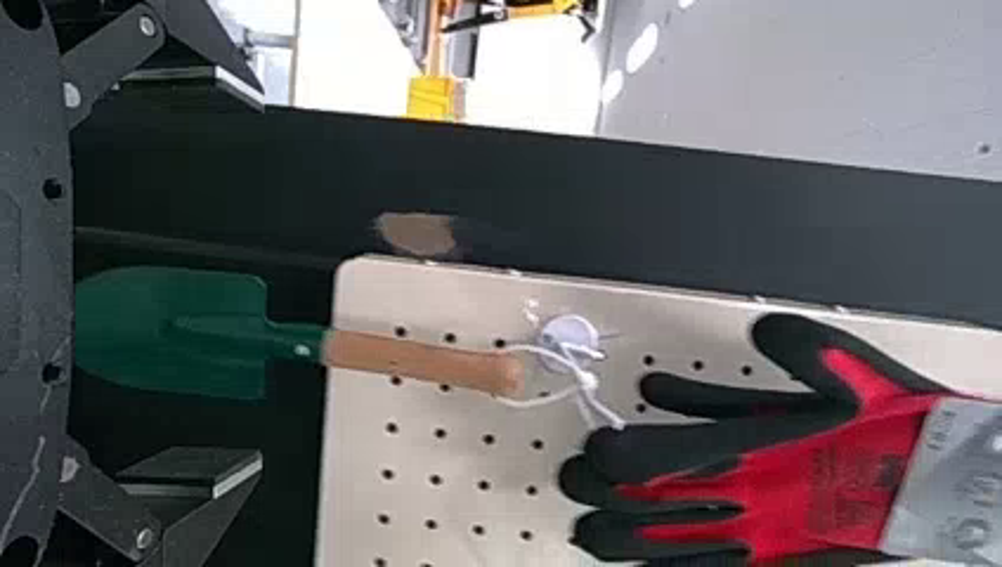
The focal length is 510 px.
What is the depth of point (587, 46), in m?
4.34
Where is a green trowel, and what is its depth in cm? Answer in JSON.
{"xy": [176, 329], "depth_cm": 24.5}
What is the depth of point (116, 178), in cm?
34.7
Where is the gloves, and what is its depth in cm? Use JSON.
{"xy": [816, 471], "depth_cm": 20.9}
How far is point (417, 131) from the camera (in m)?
0.34
